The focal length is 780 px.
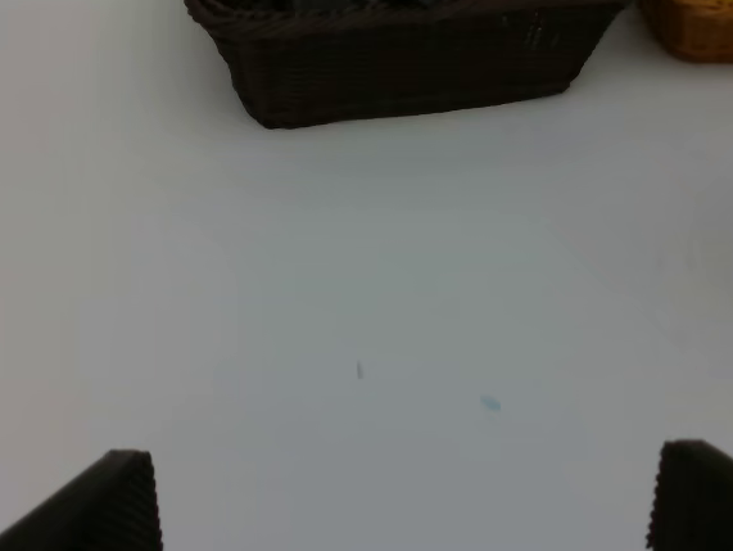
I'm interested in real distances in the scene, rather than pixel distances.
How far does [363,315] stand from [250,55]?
0.554 ft

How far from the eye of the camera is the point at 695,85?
57.7 centimetres

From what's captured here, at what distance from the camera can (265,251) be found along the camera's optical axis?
1.553ft

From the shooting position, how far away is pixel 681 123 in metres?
0.552

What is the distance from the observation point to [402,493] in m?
0.387

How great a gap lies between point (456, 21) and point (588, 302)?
0.187 m

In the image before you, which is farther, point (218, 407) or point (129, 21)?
point (129, 21)

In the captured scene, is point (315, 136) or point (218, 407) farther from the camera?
point (315, 136)

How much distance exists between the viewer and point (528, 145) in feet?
1.754

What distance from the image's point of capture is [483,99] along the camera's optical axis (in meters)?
0.549

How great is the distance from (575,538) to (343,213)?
23.2 centimetres

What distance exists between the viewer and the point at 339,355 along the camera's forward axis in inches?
17.02

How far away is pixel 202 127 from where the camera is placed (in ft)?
1.745

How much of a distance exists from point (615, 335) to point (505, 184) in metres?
0.126

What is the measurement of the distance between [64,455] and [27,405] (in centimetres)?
3.7

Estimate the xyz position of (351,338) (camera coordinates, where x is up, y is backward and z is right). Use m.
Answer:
(-0.035, -0.439, -0.009)

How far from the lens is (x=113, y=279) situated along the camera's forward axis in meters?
0.457

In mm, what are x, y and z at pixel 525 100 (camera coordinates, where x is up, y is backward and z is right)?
(125, -560, 114)

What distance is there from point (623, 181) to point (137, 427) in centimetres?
33.9

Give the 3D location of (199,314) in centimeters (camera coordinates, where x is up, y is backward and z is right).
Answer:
(-2.2, -44.5, -9.5)

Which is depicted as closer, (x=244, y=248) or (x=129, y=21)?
(x=244, y=248)
